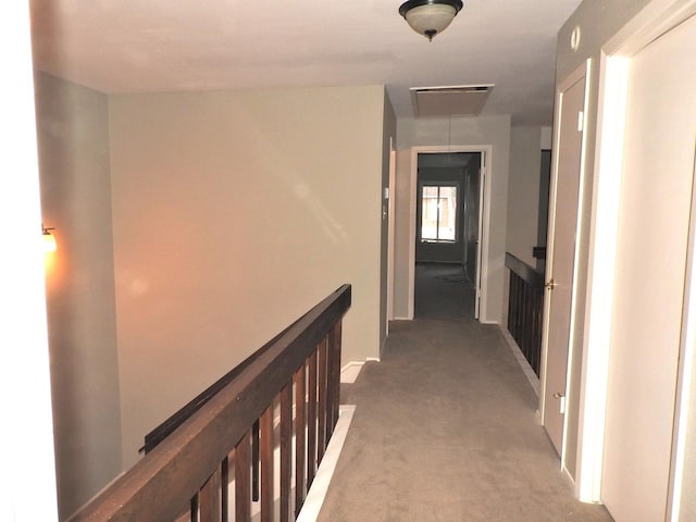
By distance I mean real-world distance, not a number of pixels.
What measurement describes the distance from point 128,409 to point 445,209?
865cm

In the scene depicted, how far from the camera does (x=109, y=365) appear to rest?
4516mm

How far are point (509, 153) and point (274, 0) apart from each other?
3801 millimetres

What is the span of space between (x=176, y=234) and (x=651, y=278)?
152 inches

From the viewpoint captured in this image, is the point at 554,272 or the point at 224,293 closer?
the point at 554,272

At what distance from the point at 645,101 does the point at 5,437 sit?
7.16 feet

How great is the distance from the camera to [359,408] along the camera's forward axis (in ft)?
10.5

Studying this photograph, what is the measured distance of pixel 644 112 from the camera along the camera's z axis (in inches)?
73.1

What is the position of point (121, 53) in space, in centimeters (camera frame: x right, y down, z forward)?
(-155, -142, 326)

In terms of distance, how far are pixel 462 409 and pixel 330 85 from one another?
9.13ft

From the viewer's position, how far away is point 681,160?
1.59 m

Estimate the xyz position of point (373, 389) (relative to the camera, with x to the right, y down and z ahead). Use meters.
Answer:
(0.19, 0.95, 3.51)

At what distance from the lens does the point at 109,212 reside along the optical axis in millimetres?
4496

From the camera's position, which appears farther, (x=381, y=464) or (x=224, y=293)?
(x=224, y=293)

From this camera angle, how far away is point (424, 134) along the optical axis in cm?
547

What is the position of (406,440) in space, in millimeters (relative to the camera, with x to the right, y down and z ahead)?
(339, 1048, 2768)

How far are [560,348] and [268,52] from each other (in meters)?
2.61

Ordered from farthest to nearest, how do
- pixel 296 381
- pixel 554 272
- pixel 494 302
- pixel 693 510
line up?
pixel 494 302
pixel 554 272
pixel 296 381
pixel 693 510

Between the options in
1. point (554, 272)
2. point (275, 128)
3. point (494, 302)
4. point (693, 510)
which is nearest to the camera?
point (693, 510)

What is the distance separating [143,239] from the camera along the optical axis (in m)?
4.51

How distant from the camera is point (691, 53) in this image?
5.08ft

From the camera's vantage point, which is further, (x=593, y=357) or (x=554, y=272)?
(x=554, y=272)

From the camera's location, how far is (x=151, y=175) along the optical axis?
14.6 ft
